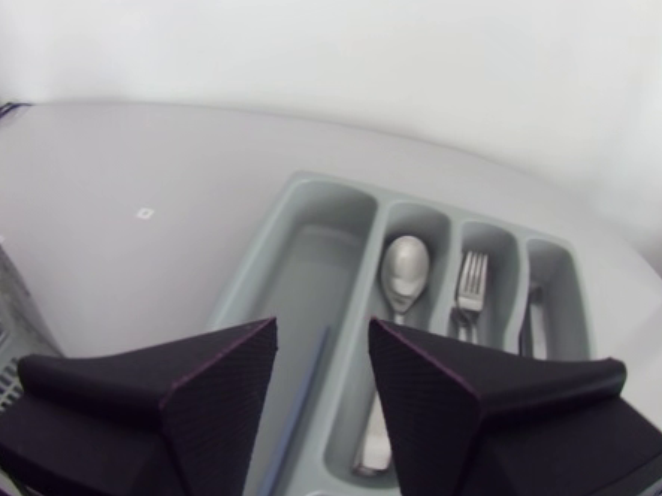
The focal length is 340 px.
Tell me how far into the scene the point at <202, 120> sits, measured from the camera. 491 mm or so.
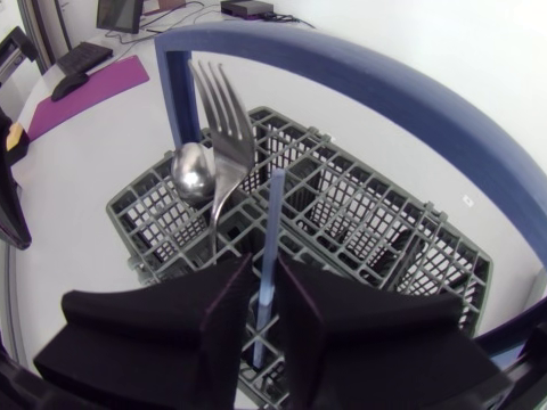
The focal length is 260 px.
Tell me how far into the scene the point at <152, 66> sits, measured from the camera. 539 mm or so.
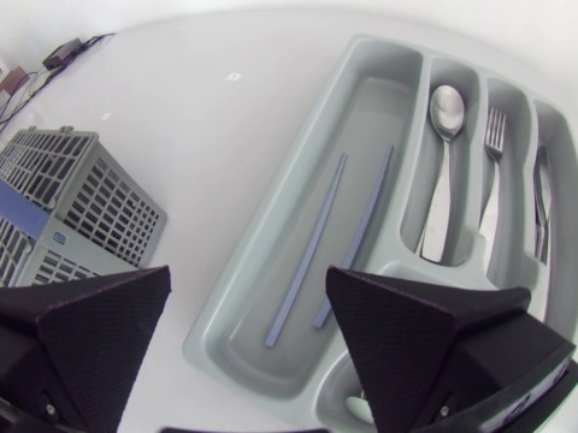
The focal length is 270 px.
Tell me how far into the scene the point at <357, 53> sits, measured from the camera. 254 mm or so.
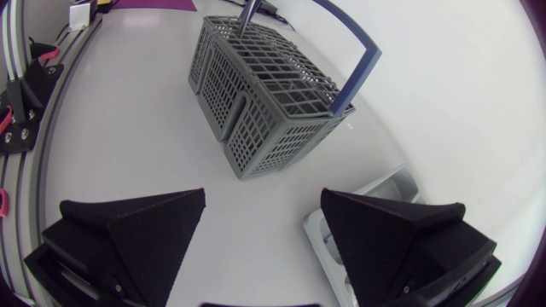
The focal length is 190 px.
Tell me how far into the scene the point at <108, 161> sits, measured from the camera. 172 mm or so.
